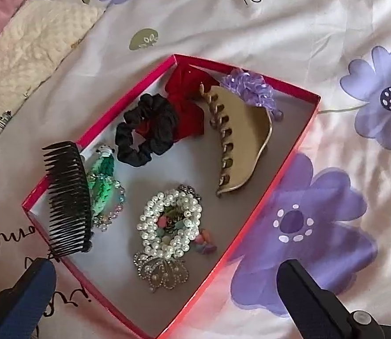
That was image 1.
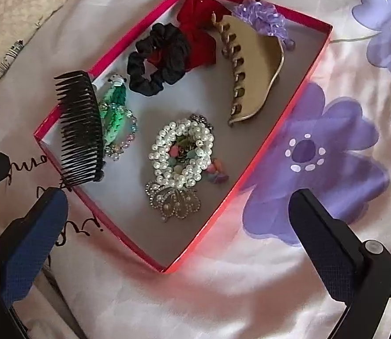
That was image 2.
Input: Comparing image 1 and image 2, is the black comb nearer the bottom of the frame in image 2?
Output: No
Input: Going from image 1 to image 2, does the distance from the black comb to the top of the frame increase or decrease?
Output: Decrease
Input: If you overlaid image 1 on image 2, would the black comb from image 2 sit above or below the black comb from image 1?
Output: Above
